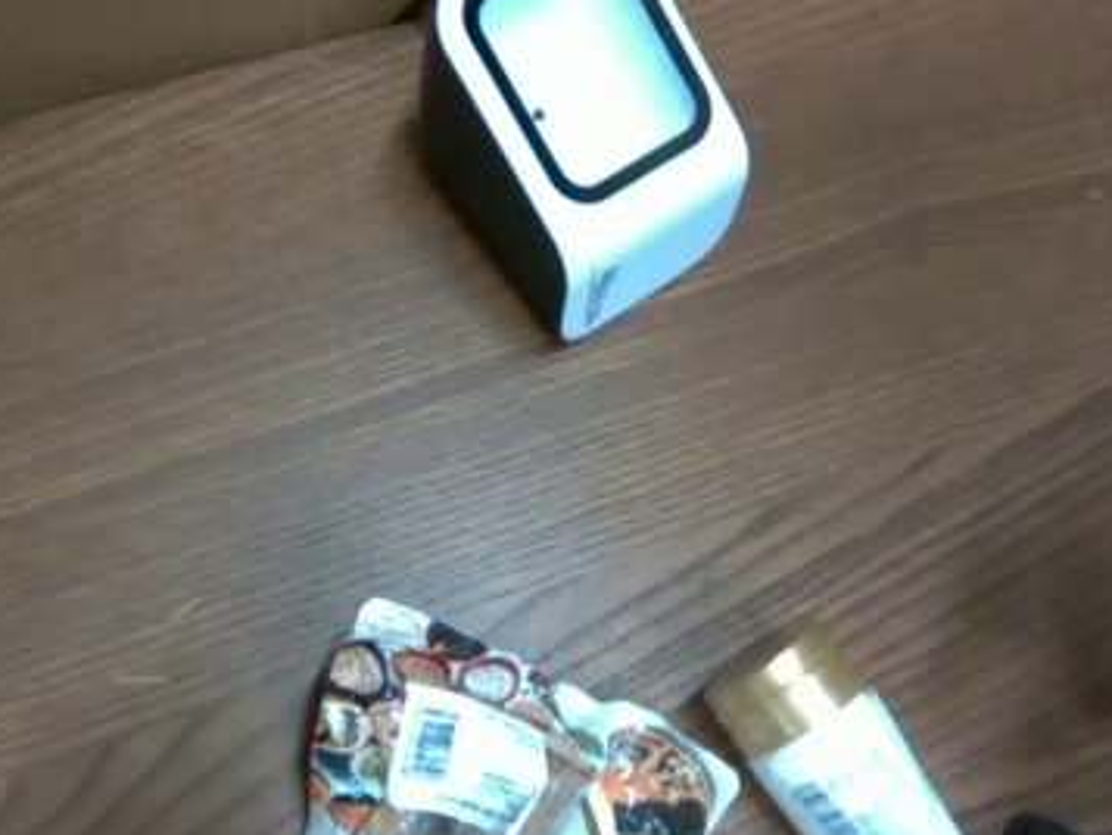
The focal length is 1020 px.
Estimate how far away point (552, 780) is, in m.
0.321
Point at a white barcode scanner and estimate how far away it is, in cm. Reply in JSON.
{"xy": [587, 147], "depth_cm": 35.0}
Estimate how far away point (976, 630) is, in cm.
38.9
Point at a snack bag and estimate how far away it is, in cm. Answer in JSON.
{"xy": [515, 802], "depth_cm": 31.7}
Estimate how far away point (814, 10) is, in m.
0.467
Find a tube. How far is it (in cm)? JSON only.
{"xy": [808, 718], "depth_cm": 32.9}
